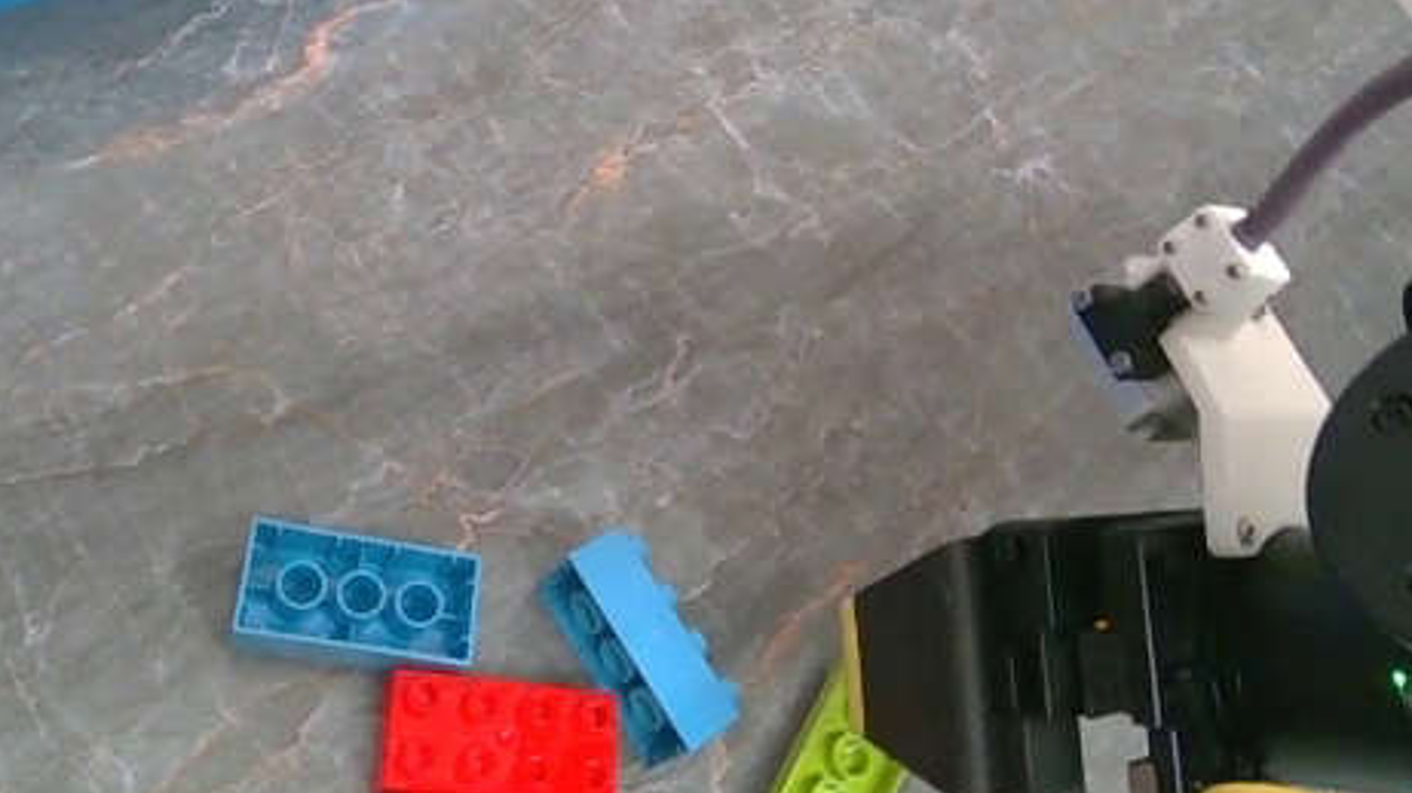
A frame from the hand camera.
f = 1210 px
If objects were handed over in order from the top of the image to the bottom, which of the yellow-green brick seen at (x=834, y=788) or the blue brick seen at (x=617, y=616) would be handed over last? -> The yellow-green brick
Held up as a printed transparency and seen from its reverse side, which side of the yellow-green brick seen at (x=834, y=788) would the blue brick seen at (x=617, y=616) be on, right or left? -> Right
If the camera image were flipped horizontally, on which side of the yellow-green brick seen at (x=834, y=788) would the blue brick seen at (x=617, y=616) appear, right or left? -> Right
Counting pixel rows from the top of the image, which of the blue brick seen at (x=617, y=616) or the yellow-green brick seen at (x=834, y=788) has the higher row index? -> The yellow-green brick
